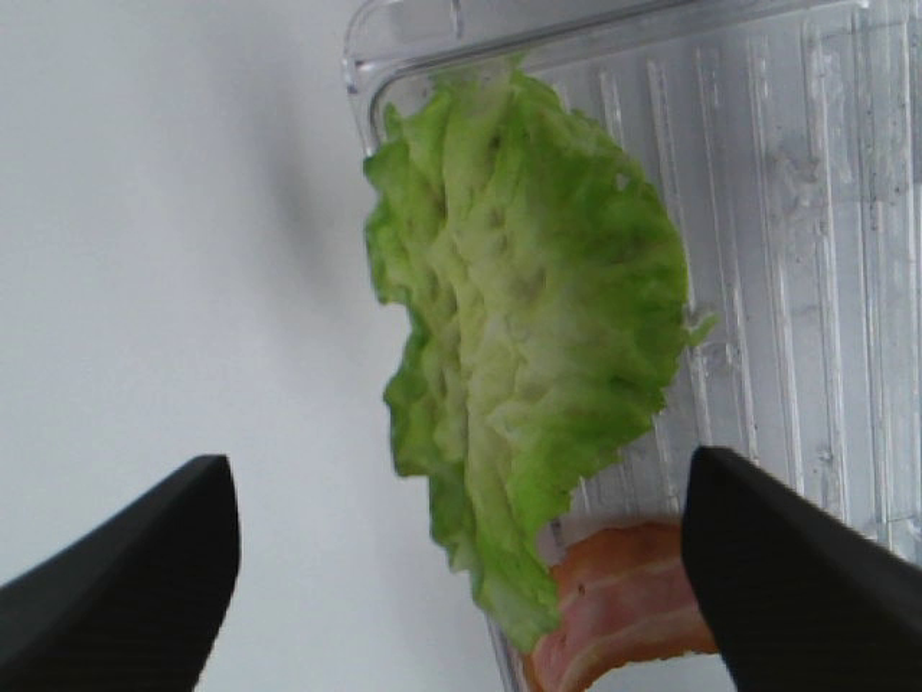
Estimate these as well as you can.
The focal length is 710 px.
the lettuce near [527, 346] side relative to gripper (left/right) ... right
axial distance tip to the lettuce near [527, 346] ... 0.052 m
